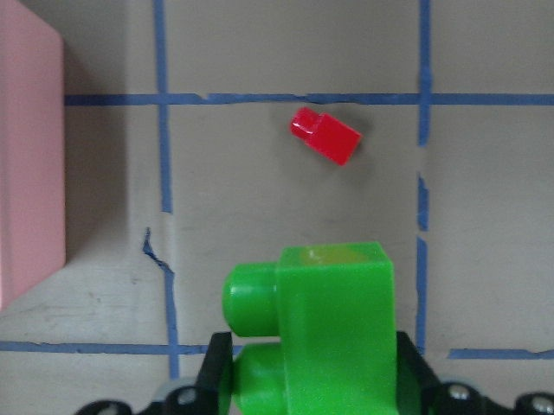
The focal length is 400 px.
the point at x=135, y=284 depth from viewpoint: 39 centimeters.
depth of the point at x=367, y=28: 35 centimeters.
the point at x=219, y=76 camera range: 36 centimeters.
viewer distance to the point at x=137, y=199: 38 centimeters.
